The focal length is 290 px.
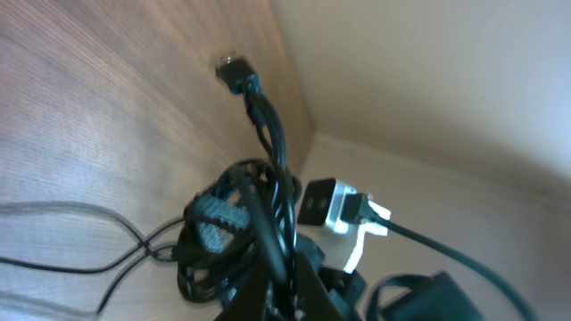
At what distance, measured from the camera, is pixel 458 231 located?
0.770m

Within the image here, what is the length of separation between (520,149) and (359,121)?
1.144 feet

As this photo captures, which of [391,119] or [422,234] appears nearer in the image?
[391,119]

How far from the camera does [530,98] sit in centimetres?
46.8

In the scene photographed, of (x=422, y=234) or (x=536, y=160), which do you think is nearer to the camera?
(x=536, y=160)

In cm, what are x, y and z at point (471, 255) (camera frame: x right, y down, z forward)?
(48.3, 24.6, 74.8)

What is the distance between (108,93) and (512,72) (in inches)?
21.02

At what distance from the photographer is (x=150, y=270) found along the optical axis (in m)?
0.370

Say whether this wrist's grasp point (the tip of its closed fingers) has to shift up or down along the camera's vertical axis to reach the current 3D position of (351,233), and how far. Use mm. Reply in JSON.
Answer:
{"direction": "down", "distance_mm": 20}

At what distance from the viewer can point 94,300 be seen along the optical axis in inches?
11.80

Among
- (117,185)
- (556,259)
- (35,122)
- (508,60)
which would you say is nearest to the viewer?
(35,122)

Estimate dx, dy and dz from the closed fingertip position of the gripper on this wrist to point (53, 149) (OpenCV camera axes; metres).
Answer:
(-0.179, -0.043, 0.127)

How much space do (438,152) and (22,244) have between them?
81.1 cm

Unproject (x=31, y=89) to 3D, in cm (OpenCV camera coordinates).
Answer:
(-17.6, -4.9, 19.8)

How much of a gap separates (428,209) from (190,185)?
67.0 cm

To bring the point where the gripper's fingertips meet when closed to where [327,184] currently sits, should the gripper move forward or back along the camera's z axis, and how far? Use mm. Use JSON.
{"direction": "forward", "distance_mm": 135}

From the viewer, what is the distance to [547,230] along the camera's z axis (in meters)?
0.726

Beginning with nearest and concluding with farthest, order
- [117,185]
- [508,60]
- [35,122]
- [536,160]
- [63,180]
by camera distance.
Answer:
1. [35,122]
2. [63,180]
3. [117,185]
4. [508,60]
5. [536,160]

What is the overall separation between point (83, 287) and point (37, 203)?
111 mm

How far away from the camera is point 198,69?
0.346 m

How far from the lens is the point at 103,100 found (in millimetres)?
247

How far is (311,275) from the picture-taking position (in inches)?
2.87

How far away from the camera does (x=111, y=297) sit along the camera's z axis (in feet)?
1.052

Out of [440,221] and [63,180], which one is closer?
[63,180]

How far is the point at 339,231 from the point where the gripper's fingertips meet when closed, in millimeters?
125

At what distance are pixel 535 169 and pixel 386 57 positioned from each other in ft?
1.602

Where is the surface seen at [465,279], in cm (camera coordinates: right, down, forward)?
(46.1, 30.5, 73.7)
